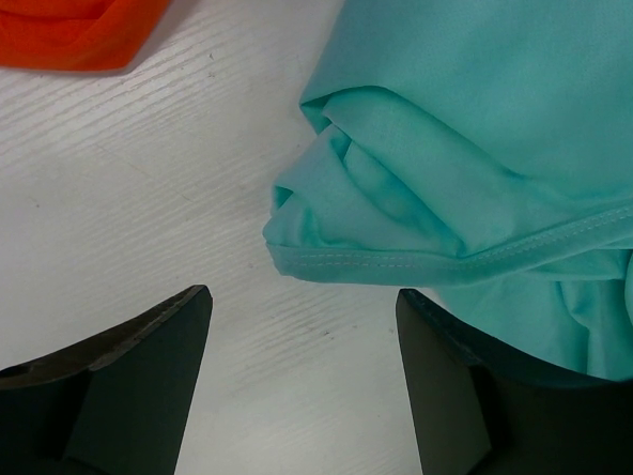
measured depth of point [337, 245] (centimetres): 17.5
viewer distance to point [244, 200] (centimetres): 20.5
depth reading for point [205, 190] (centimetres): 20.2
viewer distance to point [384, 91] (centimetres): 16.6
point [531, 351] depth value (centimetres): 23.3
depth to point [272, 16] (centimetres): 19.2
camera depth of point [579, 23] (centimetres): 15.9
